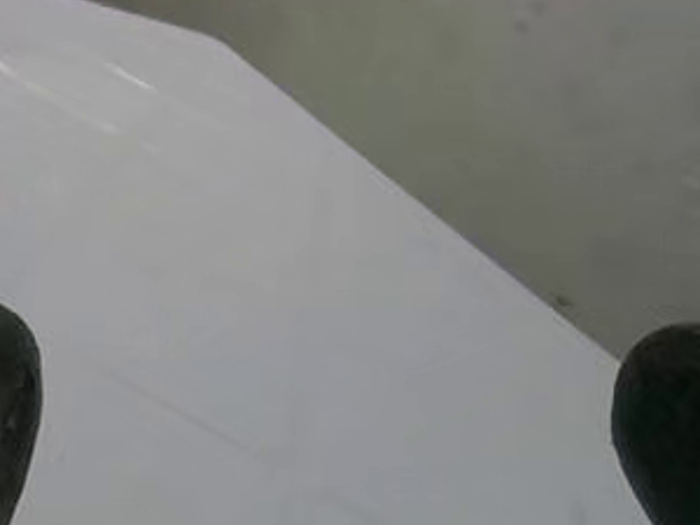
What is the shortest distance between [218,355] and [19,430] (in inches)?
9.46

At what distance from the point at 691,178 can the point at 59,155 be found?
59.5 cm

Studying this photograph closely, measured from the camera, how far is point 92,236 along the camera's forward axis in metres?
0.371

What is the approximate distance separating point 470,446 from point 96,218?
0.178 m

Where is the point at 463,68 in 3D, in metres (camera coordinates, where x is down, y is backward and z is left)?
(-0.193, -0.947, -0.112)

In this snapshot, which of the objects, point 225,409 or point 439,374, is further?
point 439,374

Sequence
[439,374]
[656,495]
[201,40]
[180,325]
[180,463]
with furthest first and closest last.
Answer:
[201,40] → [439,374] → [180,325] → [180,463] → [656,495]

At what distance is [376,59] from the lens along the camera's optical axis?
101.5 cm

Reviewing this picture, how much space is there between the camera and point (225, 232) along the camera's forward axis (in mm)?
442

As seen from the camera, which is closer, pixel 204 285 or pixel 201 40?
pixel 204 285

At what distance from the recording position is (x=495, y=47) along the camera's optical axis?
3.038 feet

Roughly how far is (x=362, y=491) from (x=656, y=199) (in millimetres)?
625

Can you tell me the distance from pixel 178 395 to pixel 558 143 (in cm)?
65.9

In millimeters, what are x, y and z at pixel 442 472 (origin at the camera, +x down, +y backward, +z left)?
(73, -333, -32)

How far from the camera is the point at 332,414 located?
1.094 ft

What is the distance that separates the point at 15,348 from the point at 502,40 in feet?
2.887

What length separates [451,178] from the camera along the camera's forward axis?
3.104 feet

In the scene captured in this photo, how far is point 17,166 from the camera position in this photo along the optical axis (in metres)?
0.398

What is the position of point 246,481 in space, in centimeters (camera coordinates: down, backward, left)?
(6.4, -27.3, 3.0)

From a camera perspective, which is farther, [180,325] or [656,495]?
[180,325]

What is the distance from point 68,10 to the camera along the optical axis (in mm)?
698

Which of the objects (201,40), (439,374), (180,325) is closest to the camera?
(180,325)

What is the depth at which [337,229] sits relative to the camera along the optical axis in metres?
0.521
